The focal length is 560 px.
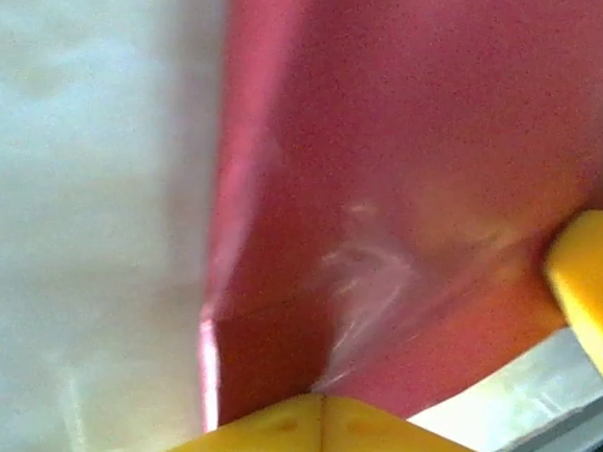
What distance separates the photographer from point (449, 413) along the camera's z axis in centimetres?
14.5

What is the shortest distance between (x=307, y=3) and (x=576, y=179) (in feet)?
0.225

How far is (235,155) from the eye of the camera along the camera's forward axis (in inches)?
2.46

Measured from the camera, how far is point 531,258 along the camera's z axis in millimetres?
109

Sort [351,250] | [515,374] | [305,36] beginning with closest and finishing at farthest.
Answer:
[305,36]
[351,250]
[515,374]

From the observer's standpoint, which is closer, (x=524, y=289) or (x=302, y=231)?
(x=302, y=231)

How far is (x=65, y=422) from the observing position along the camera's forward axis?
71 mm

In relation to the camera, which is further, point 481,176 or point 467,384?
point 467,384

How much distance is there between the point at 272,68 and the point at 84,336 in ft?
0.123

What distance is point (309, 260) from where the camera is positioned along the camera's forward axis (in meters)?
0.078

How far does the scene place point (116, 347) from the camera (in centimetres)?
6.9

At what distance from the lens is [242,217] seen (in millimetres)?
68

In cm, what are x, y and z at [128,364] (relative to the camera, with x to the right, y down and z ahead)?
(-2.2, 1.8, 7.2)

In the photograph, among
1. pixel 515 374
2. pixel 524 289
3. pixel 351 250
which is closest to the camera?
pixel 351 250

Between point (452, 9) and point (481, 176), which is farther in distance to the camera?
point (481, 176)

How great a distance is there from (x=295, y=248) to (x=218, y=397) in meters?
0.026

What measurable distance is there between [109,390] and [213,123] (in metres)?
0.038

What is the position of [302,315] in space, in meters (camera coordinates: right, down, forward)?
(0.000, 0.013, 0.082)

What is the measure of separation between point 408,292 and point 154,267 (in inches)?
1.78

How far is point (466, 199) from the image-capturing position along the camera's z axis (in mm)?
88

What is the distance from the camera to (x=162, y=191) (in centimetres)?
6.1

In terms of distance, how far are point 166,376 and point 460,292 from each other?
0.180 feet

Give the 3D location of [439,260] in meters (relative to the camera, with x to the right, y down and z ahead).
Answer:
(0.023, 0.006, 0.093)
